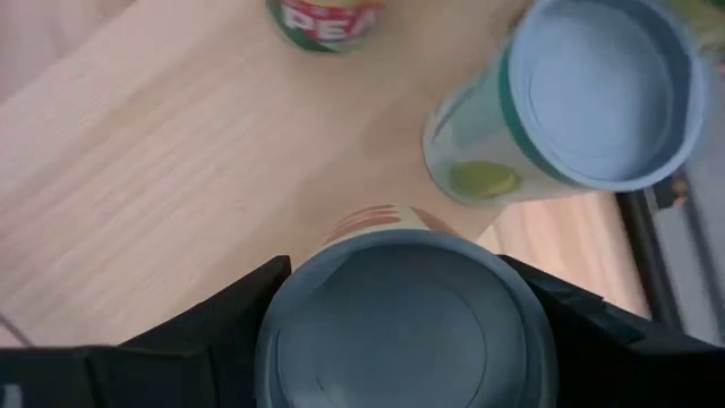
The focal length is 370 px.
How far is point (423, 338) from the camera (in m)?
0.094
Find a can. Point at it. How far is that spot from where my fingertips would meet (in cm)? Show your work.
Where the fingertips would meet: at (395, 269), depth ≈ 10.9 cm
Can: at (407, 320), depth ≈ 9.4 cm
Forward = object depth − fingertip depth = 9.4 − 10.9 = -1.5 cm
Right of the fingertips ≈ 0.2 cm
Down from the fingertips ≈ 1.1 cm
Total distance = √(forward² + right² + down²) = √((-1.5)² + 0.2² + 1.1²) = 1.9 cm
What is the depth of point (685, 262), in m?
0.370
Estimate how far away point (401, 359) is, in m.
0.095
